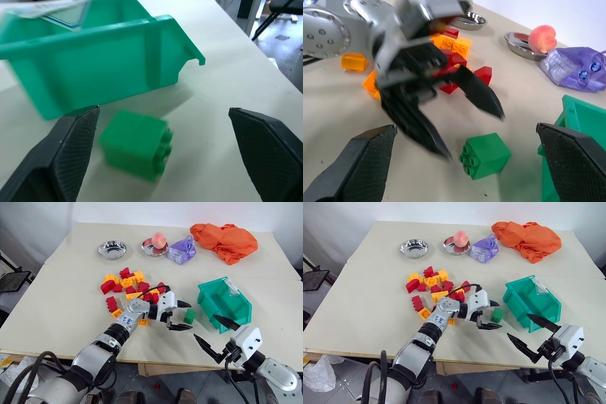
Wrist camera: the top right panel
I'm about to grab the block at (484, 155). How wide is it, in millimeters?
52 mm
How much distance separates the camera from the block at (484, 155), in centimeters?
20.6 cm
